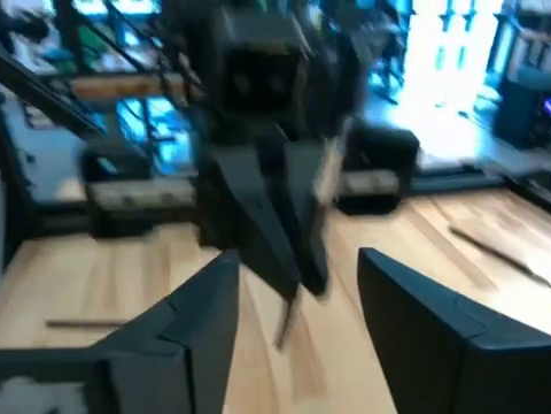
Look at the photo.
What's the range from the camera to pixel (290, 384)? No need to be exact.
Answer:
About 31 centimetres.
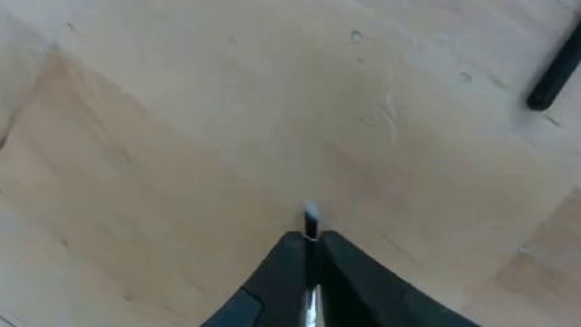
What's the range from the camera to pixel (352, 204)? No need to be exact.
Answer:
About 10 centimetres.
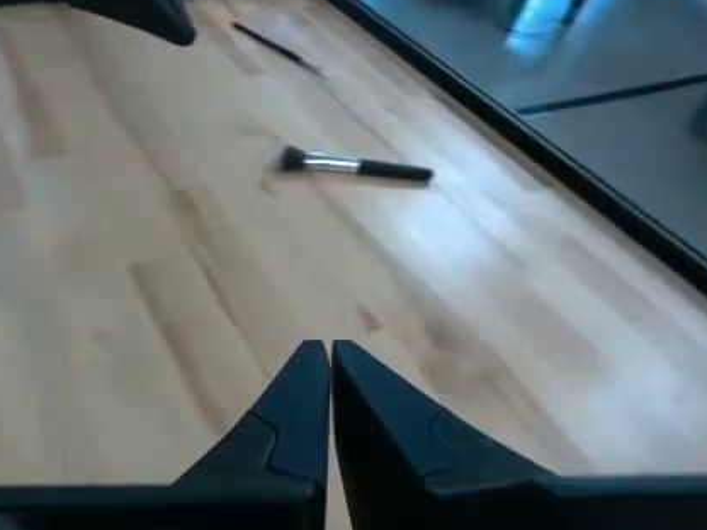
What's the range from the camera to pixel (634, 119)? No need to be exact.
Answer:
About 280 centimetres.
